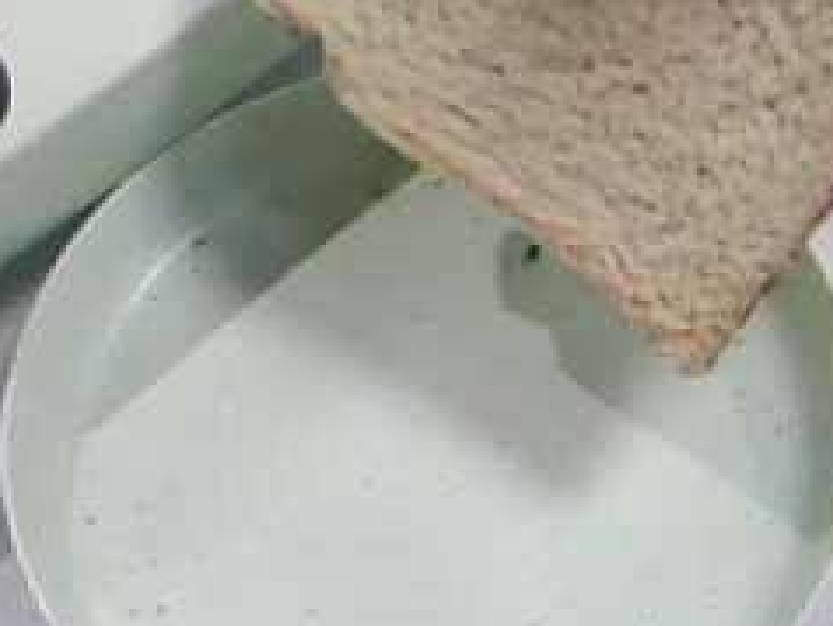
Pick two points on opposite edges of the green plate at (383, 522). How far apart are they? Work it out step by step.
True size ~ 17.7 cm
Edge pixels: (21, 342), (795, 618)
Size in the image = sqrt((795 - 21)**2 + (618 - 342)**2) = 822 px
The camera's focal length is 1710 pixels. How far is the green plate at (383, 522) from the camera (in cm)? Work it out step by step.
Distance = focal length * true size / size in the image = 1710 * 17.7 / 822 = 36.8 cm
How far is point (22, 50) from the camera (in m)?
0.372
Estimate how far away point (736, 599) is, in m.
0.356
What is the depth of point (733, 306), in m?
0.327
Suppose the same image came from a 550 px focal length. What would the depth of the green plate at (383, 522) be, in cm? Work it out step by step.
Distance = focal length * true size / size in the image = 550 * 17.7 / 822 = 11.8 cm
